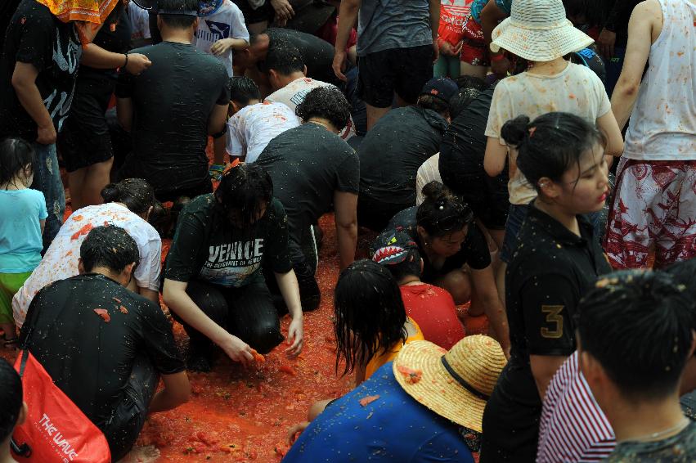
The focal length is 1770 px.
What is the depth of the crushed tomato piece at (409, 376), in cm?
527.0
